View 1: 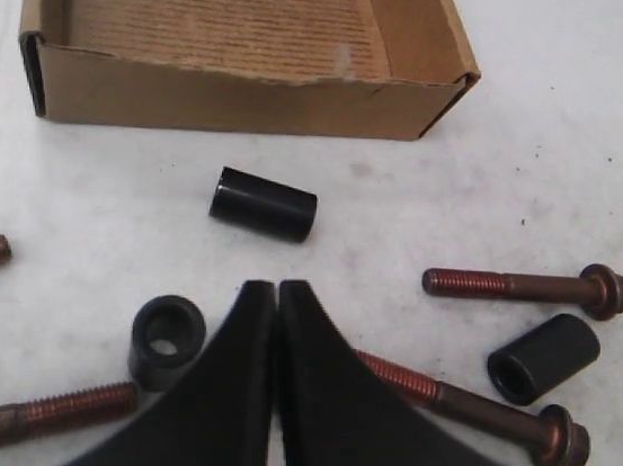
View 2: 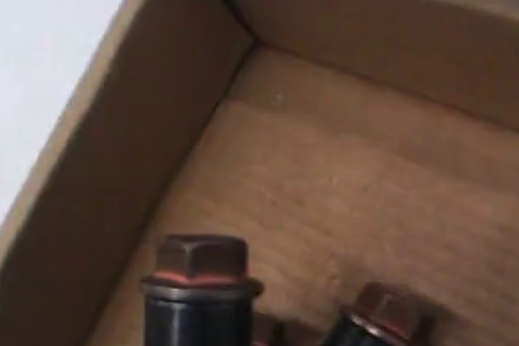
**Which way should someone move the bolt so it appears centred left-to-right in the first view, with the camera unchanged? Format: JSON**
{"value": "left"}

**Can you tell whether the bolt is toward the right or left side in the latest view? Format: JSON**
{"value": "right"}

